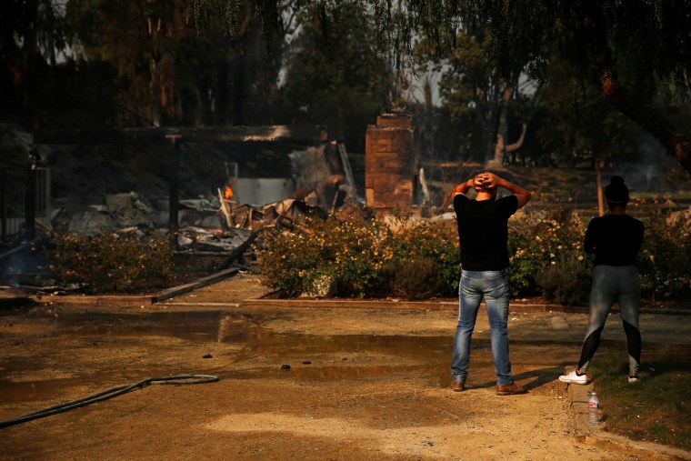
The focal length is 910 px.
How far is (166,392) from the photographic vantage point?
8.78 metres

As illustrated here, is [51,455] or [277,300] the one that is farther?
[277,300]

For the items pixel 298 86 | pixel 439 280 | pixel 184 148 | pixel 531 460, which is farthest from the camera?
pixel 298 86

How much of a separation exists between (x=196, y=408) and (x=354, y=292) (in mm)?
8552

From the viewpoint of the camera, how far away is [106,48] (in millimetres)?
46406

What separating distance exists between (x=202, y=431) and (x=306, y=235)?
10.2 metres

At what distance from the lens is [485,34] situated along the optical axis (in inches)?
388

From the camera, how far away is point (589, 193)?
174 ft

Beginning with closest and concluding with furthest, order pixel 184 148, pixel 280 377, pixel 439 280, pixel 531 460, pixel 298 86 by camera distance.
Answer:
1. pixel 531 460
2. pixel 280 377
3. pixel 439 280
4. pixel 184 148
5. pixel 298 86

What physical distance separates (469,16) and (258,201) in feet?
121

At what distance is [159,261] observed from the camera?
19000 mm

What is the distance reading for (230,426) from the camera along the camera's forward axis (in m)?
7.32

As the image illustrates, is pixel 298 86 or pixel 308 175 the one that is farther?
pixel 298 86

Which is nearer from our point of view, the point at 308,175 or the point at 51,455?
the point at 51,455

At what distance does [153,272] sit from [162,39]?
29.5 metres

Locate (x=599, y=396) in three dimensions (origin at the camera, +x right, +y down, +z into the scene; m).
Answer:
(2.23, 1.46, 7.99)

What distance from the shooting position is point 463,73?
2491 inches

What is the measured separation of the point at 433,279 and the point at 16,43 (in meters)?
26.4

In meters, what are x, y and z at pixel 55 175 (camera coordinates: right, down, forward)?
(-12.95, -2.44, 40.78)

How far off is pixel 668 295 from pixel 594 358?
591 cm

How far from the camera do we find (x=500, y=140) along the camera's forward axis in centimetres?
6050

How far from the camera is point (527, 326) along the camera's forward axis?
1316cm

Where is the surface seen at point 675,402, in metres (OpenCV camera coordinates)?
(2.70, 1.40, 7.45)
